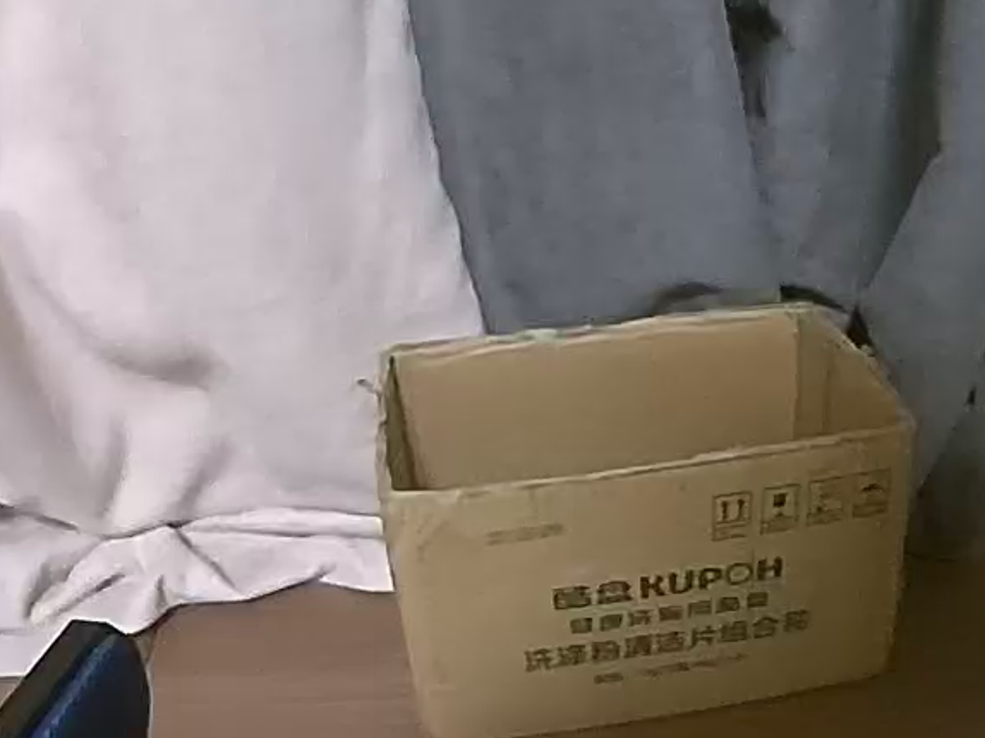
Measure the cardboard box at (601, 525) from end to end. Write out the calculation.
Physical span: about 22.5 cm
Endpoints: (391, 550), (907, 489)
Span in the image = sqrt((907 - 391)^2 + (550 - 489)^2) = 520 px
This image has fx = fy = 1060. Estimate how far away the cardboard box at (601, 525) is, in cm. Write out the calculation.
Depth = focal length * physical span / span in the image = 1060 * 22.5 / 520 = 45.9 cm
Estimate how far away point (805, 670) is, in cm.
48.7
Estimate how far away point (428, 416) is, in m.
0.56
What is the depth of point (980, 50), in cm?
44.9
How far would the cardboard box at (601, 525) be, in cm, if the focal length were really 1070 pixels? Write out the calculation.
Depth = focal length * physical span / span in the image = 1070 * 22.5 / 520 = 46.3 cm
